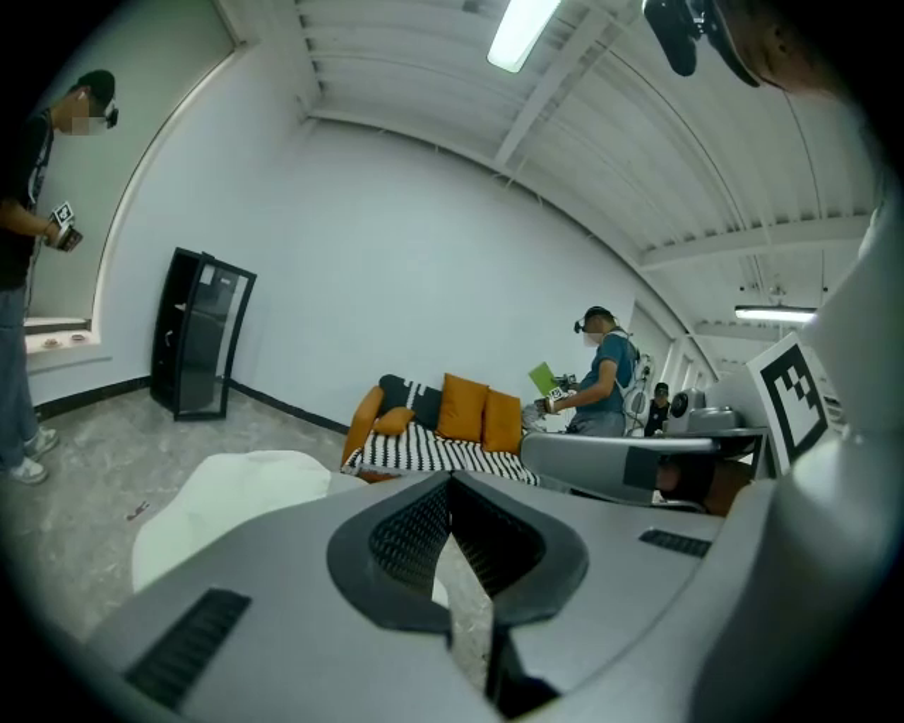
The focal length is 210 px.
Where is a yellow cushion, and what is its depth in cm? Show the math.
Location: (462, 403)
Opposite edges: (441, 404), (482, 411)
Size in pixels = sqrt((482 - 441)^2 + (411 - 404)^2) = 42 px
Real size: about 32.0 cm
Distance from the camera = focal length * real size / size in pixels = 210 * 32.0 / 42 = 160.0 cm
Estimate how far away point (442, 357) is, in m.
1.749
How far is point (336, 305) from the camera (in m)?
1.539
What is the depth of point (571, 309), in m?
1.907
